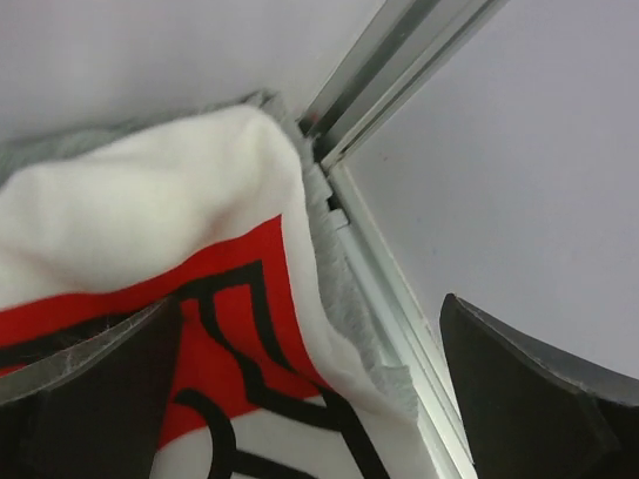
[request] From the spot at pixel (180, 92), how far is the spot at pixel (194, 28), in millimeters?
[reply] 36
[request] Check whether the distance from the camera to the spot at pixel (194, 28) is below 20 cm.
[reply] Yes
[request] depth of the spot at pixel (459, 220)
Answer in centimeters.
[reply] 24
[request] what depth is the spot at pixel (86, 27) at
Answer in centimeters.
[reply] 13
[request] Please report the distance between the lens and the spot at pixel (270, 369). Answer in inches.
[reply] 7
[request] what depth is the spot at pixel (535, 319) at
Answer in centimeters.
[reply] 23
